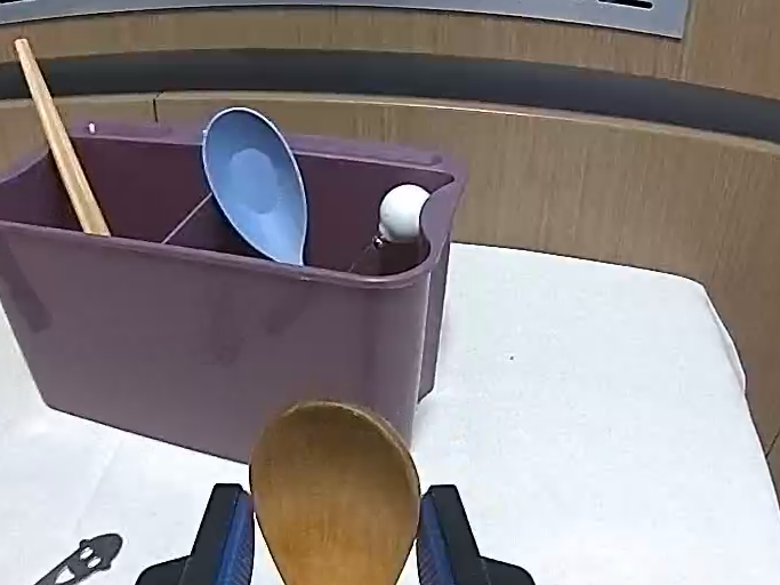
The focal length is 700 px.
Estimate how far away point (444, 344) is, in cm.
33.8
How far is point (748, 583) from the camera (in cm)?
22.2
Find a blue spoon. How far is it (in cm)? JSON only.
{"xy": [257, 185], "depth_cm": 27.2}
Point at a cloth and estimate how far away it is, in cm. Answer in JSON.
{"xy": [569, 465], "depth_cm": 27.7}
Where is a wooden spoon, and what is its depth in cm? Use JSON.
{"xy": [337, 534], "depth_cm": 11.6}
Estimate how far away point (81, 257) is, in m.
0.24
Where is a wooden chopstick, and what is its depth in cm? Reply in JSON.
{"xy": [61, 139], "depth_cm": 29.7}
